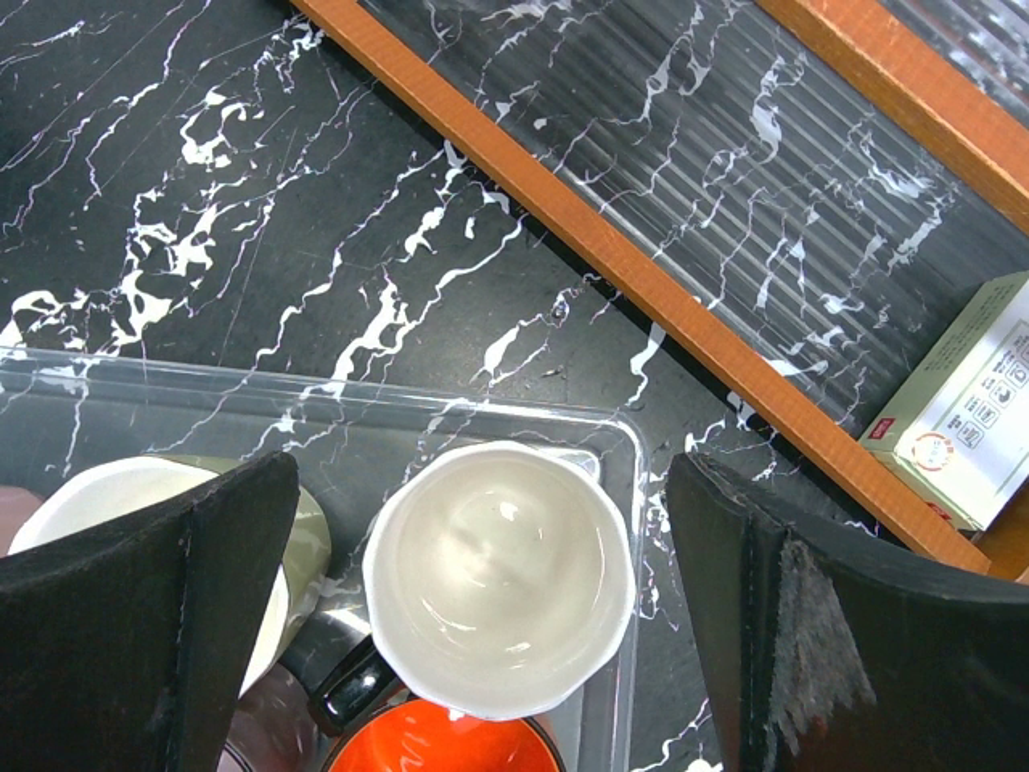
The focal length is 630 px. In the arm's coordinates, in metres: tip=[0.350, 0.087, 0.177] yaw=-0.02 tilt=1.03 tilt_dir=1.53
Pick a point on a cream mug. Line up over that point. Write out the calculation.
Cream mug: at (121, 484)
Spot straight below the gripper: (479, 469)
Gap right in the image ≈ -0.108 m
Gap up in the image ≈ -0.005 m
Image right, in the arm's axes = (cos(yaw), sin(yaw)) = (cos(-0.02), sin(-0.02)) = (1.000, -0.020)
Image up, in the arm's axes = (-sin(yaw), cos(yaw)) = (0.020, 1.000)
Move = gap right × image right + gap up × image up = -0.108 × (1.000, -0.020) + (-0.005) × (0.020, 1.000) = (-0.108, -0.003) m
Goal = tip + move = (0.350, 0.087) + (-0.108, -0.003) = (0.242, 0.084) m
Distance to move = √((-0.108)² + (-0.003)²) = 0.108 m
Lined up to begin with (within 0.02 m)? 0.108 ≥ 0.02, so no
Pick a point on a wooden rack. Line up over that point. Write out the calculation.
Wooden rack: at (643, 274)
Spot straight below the gripper: (479, 469)
Gap right in the image ≈ 0.077 m
Gap up in the image ≈ 0.094 m
Image right, in the arm's axes = (cos(yaw), sin(yaw)) = (cos(-0.02), sin(-0.02)) = (1.000, -0.020)
Image up, in the arm's axes = (-sin(yaw), cos(yaw)) = (0.020, 1.000)
Move = gap right × image right + gap up × image up = 0.077 × (1.000, -0.020) + 0.094 × (0.020, 1.000) = (0.079, 0.092) m
Goal = tip + move = (0.350, 0.087) + (0.079, 0.092) = (0.429, 0.179) m
Distance to move = √(0.079² + 0.092²) = 0.121 m
Lined up to begin with (within 0.02 m)? 0.121 ≥ 0.02, so no
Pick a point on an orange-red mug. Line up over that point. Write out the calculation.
Orange-red mug: at (468, 745)
Spot straight below the gripper: (479, 469)
Gap right in the image ≈ -0.003 m
Gap up in the image ≈ -0.111 m
Image right, in the arm's axes = (cos(yaw), sin(yaw)) = (cos(-0.02), sin(-0.02)) = (1.000, -0.020)
Image up, in the arm's axes = (-sin(yaw), cos(yaw)) = (0.020, 1.000)
Move = gap right × image right + gap up × image up = -0.003 × (1.000, -0.020) + (-0.111) × (0.020, 1.000) = (-0.005, -0.111) m
Goal = tip + move = (0.350, 0.087) + (-0.005, -0.111) = (0.345, -0.024) m
Distance to move = √((-0.005)² + (-0.111)²) = 0.111 m
Lined up to begin with (within 0.02 m)? 0.111 ≥ 0.02, so no
